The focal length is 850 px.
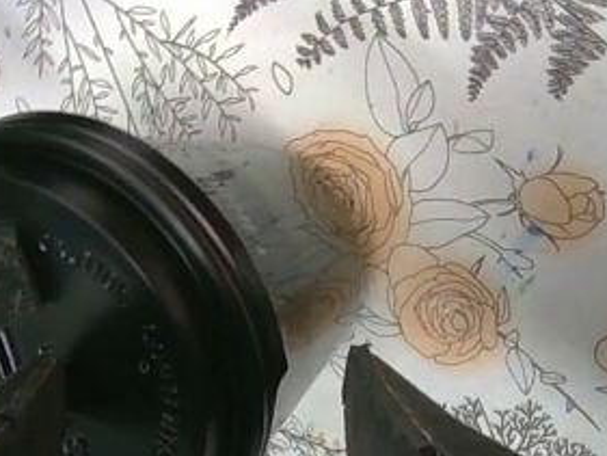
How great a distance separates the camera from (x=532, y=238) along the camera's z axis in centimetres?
21.1

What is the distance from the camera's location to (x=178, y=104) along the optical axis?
0.242 metres

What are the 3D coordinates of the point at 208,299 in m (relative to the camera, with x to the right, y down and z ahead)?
(-0.015, 0.011, 0.134)

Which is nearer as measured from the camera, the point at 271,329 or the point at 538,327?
the point at 271,329

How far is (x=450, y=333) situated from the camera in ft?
0.733

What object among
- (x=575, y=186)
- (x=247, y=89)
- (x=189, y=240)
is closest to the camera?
(x=189, y=240)

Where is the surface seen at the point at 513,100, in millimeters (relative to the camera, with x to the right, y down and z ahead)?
(49, -30, 207)

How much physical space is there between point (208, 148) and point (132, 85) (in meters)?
0.030

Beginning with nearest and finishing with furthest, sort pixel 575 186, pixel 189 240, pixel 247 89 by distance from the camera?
pixel 189 240, pixel 575 186, pixel 247 89

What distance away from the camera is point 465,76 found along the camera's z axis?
21.0cm

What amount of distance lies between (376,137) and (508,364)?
66 mm

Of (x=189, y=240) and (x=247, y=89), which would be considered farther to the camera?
(x=247, y=89)

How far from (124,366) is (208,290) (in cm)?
2.0

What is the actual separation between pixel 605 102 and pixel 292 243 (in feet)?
0.281

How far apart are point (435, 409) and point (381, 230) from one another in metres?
0.111

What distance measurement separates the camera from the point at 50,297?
142mm

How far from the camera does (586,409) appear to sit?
0.214 meters

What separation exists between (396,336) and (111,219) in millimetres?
114

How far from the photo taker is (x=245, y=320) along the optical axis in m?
0.134

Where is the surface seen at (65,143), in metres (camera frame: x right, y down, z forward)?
(-0.040, -0.014, 0.140)

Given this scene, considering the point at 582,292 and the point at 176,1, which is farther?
the point at 176,1

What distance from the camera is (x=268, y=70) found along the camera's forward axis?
0.229 m

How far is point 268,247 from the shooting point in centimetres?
23.9
